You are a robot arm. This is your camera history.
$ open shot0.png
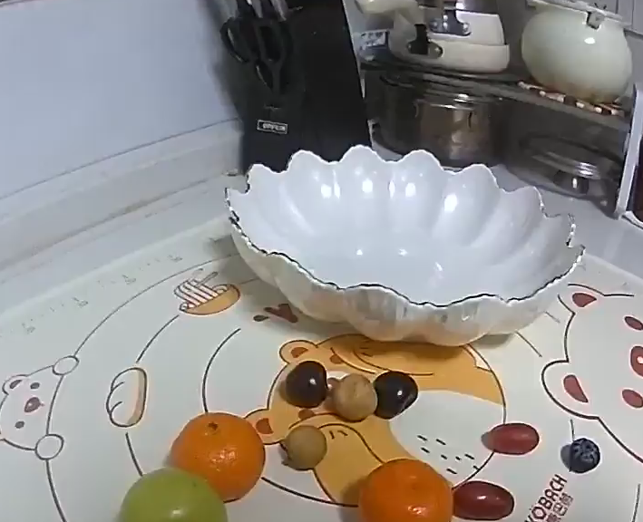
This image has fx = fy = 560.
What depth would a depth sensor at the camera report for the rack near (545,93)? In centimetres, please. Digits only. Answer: 66.2
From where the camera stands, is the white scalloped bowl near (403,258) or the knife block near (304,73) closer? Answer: white scalloped bowl
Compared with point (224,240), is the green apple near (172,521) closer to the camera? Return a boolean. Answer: true
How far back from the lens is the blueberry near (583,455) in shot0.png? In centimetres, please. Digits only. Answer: 28.8
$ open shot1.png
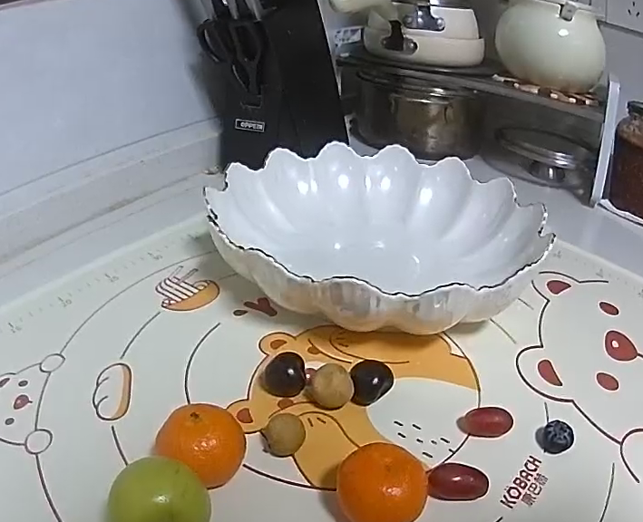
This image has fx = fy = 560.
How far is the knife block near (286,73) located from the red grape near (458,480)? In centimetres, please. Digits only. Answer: 48.1
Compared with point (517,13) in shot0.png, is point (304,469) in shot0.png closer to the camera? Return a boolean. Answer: true
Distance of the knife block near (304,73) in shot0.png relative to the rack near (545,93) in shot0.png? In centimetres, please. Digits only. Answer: 31.3
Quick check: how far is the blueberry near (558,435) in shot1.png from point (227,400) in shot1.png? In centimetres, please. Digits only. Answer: 20.8
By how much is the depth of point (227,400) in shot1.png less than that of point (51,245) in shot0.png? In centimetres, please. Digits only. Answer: 17.9
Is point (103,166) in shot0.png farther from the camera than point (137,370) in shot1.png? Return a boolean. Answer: true
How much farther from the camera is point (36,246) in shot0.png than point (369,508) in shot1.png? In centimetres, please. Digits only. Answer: 26.1
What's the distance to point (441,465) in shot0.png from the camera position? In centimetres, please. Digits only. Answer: 29.4
